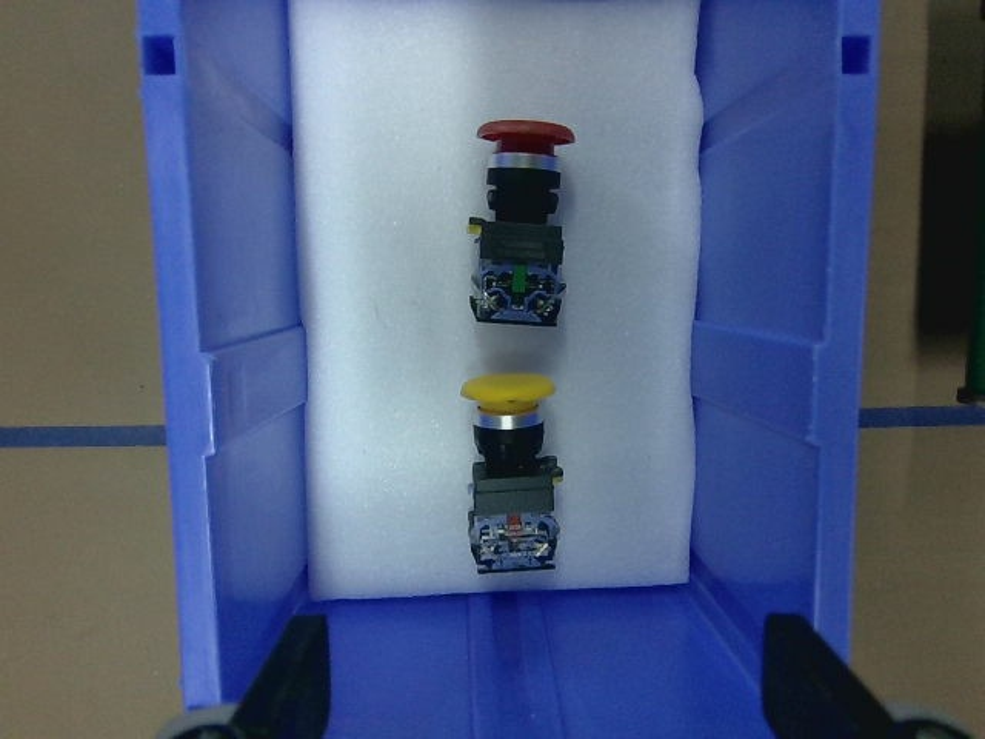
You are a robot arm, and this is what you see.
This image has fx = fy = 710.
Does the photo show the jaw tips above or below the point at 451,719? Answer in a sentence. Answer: In the photo, the jaw tips are above the point at 451,719.
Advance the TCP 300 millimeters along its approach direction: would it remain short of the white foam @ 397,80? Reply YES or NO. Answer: NO
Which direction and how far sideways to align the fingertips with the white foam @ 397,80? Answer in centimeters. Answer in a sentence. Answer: The side offset from the fingertips to the white foam @ 397,80 works out to 5.4 centimeters to the left.
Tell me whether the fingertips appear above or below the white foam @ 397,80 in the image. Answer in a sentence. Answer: The fingertips appear below the white foam @ 397,80 in the image.
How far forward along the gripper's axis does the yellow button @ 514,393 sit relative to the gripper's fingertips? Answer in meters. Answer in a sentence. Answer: The fingertips would draw even with the yellow button @ 514,393 after a forward move of 0.126 meters.
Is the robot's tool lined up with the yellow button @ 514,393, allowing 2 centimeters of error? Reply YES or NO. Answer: NO
